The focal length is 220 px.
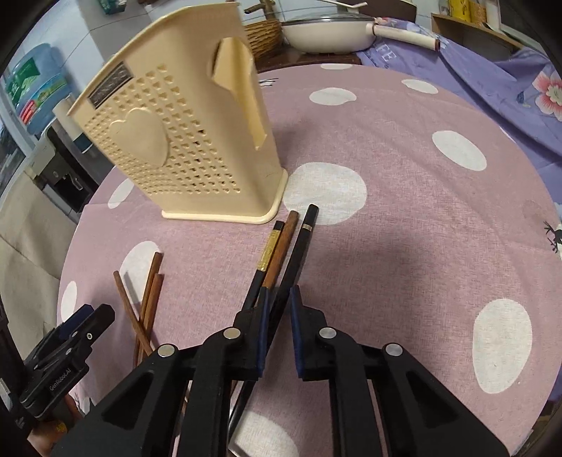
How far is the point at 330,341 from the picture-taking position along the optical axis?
2.91 inches

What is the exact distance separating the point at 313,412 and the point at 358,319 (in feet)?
0.206

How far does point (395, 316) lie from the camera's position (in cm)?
11.1

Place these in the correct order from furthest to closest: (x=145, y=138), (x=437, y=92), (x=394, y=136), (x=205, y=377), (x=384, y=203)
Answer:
(x=437, y=92), (x=394, y=136), (x=384, y=203), (x=145, y=138), (x=205, y=377)

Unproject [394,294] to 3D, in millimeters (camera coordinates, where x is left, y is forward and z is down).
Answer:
(-71, 118, 35)

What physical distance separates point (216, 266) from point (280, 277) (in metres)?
0.052

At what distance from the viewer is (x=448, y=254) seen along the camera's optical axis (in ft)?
0.387

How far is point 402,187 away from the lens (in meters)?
0.155

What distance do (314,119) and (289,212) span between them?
146 millimetres

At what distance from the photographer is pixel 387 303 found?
4.57 inches

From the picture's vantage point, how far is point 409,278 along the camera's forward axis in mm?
119

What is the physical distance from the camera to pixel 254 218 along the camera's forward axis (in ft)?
0.558

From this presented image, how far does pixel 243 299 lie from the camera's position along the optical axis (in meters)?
0.142

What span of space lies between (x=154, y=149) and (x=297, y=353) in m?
0.142

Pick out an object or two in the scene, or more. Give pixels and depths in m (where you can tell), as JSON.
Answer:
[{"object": "gold band", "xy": [269, 251]}, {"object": "black chopstick", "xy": [302, 239], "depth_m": 0.149}, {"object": "bench", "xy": [404, 218], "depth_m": 0.141}]

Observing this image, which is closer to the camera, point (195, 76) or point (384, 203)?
point (195, 76)

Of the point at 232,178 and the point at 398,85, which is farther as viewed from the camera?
the point at 398,85

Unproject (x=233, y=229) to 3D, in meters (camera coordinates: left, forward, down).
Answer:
(0.039, 0.176, -0.006)
